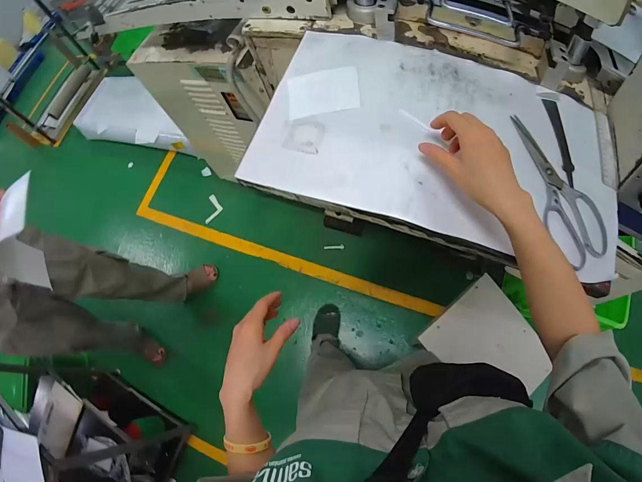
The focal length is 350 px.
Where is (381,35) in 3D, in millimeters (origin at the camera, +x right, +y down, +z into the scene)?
(102, -321, 468)

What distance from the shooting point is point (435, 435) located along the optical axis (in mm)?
258

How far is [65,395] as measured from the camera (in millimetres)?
820

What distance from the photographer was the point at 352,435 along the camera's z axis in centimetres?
25.9

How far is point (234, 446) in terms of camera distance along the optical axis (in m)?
0.335

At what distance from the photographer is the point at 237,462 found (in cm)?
33.3

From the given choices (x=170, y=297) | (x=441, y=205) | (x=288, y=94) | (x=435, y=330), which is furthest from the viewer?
(x=170, y=297)

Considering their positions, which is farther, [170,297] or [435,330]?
[170,297]

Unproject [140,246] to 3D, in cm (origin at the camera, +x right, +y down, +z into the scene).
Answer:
(-87.4, 2.4, 151.9)

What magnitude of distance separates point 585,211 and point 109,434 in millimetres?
1286

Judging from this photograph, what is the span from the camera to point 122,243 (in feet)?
5.153

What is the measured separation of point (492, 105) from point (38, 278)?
88.6 centimetres

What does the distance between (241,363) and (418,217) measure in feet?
0.862

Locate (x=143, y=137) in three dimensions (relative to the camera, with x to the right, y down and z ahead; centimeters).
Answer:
(-90.8, -54.3, 155.9)

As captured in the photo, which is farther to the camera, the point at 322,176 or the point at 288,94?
the point at 288,94

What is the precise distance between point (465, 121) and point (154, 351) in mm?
1423

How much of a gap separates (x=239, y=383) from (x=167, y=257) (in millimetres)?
1263

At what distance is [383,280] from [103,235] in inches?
59.96

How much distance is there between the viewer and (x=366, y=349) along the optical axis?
4.140 ft

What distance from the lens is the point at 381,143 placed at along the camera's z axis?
1.384 feet

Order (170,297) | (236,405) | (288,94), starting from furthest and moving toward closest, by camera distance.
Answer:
1. (170,297)
2. (288,94)
3. (236,405)

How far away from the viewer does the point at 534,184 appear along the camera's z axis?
14.66 inches
